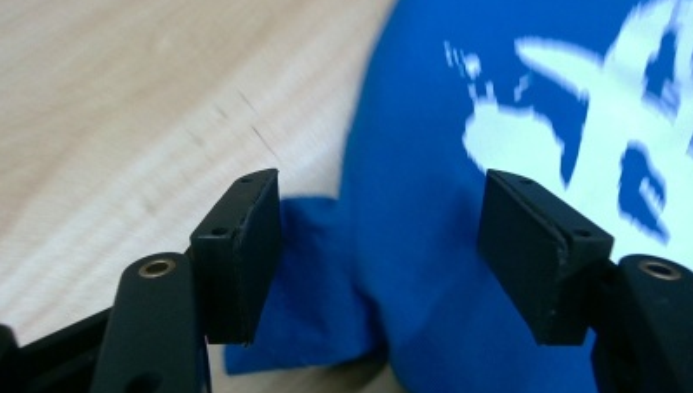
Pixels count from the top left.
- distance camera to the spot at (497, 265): 94 millimetres
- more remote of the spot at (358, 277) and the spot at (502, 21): The spot at (502, 21)
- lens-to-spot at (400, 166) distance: 121 millimetres
